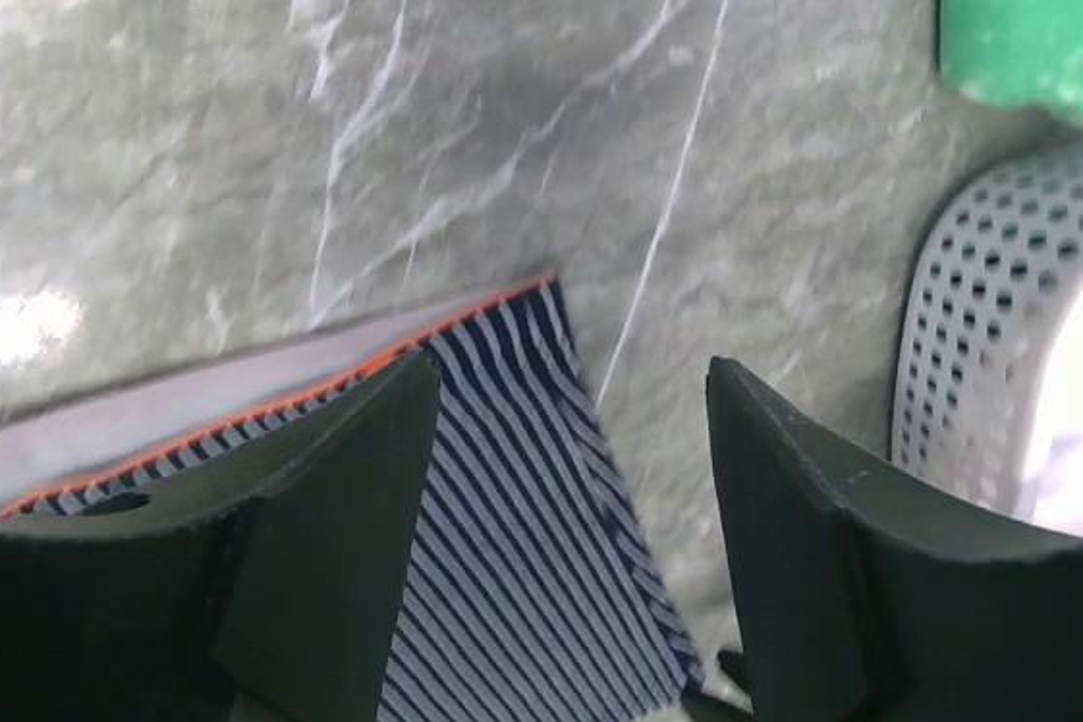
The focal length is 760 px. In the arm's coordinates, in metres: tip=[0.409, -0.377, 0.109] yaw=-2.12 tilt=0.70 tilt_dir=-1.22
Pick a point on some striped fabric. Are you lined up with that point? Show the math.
Striped fabric: at (537, 632)
Spot straight below the gripper: (443, 245)
Offset right in the image ~ 0.028 m
Offset up in the image ~ -0.166 m
Image right, in the arm's axes = (cos(yaw), sin(yaw)) = (cos(-2.12), sin(-2.12)) = (-0.522, -0.853)
Image up, in the arm's axes = (-sin(yaw), cos(yaw)) = (0.853, -0.522)
Move = offset right * image right + offset up * image up = 0.028 * (-0.522, -0.853) + (-0.166) * (0.853, -0.522) = (-0.156, 0.063) m
Goal = tip + move = (0.409, -0.377) + (-0.156, 0.063) = (0.253, -0.314) m
Length of the move = sqrt((-0.156)**2 + 0.063**2) = 0.168 m
Lined up (within 0.02 m)? 0.168 >= 0.02, so no
